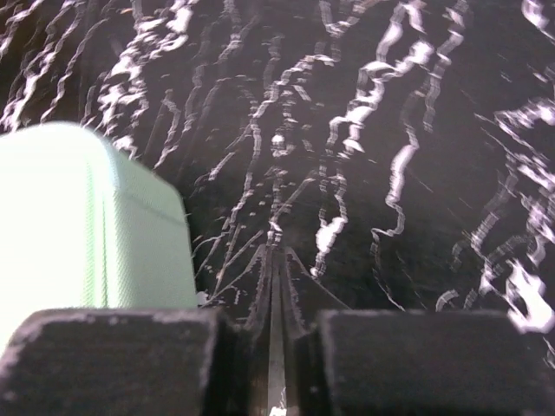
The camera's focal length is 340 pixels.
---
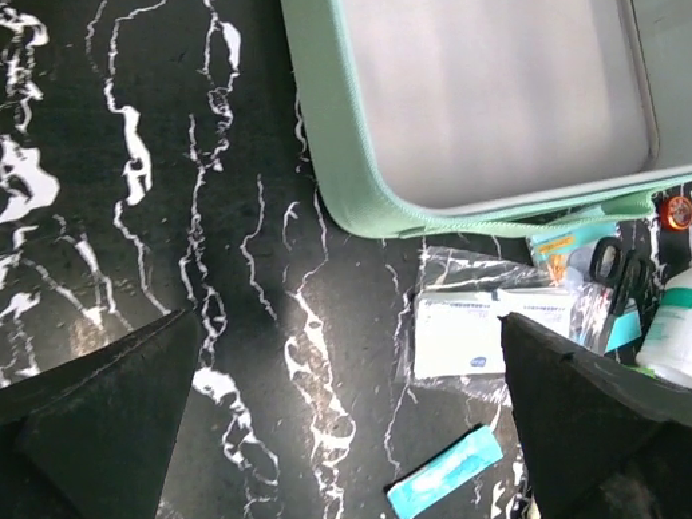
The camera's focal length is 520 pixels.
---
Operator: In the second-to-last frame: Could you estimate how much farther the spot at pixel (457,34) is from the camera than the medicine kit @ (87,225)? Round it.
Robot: From the viewpoint, the spot at pixel (457,34) is farther than the medicine kit @ (87,225) by approximately 4 in.
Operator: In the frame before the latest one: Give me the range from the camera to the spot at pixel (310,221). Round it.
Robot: The camera sees the spot at pixel (310,221) at a depth of 9 in.
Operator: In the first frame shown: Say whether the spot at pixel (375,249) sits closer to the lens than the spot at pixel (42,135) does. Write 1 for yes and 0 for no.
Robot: 0
